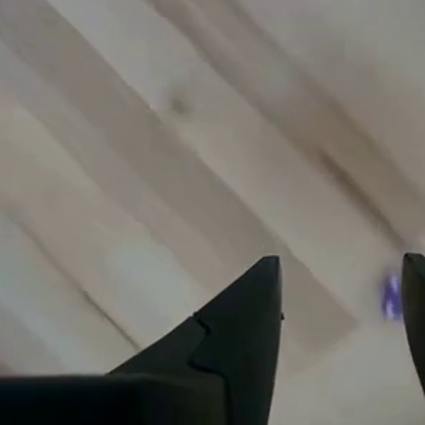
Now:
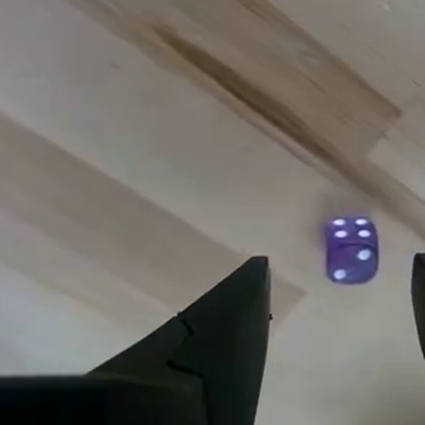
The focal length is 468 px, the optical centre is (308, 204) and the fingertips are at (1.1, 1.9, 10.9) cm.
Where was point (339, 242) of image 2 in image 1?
[394, 289]
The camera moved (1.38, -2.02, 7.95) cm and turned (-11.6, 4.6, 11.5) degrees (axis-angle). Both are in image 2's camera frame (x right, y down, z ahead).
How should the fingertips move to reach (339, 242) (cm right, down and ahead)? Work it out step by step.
Same point in image 1: (394, 289)
Lens distortion: small
With the camera's turn undone = (394, 289) rotated by (11.6, -4.6, -11.5) degrees = (360, 179)
Disparity in y = 179 - 242 = -63 px
Pixels from centre = 179 - 204 = -25 px
Depth = (focal length × move down - pixels from centre × move ahead) / disparity = (468 × (-2.02) - (-25) × 7.95) / (-63) = (-945.36 - (-198.75)) / (-63) = -746.61 / (-63) = 11.9 cm
Right of the camera = (x - centre x) × depth / focal length = (339 - 308) × 11.9 / 468 = 0.8 cm
Down from the camera = (y - centre y) × depth / focal length = (242 - 204) × 11.9 / 468 = 1.0 cm
Offset = (right, down, depth) - fingertips = (0.8, 1.0, 11.9) - (1.1, 1.9, 10.9) = (-0.3, -0.9, 1.0) cm
Between the fingers? maybe
